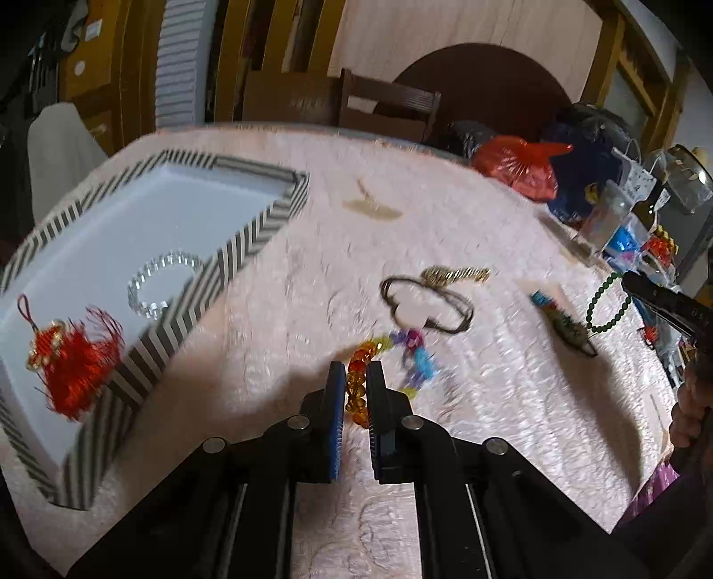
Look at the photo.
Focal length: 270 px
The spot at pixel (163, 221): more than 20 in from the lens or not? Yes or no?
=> no
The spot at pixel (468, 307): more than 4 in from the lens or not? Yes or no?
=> yes
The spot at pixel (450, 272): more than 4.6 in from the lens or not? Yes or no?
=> yes
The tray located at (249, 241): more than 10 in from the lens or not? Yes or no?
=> no
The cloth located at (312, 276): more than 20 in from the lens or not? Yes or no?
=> no
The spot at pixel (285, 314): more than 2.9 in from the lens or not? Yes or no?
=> yes
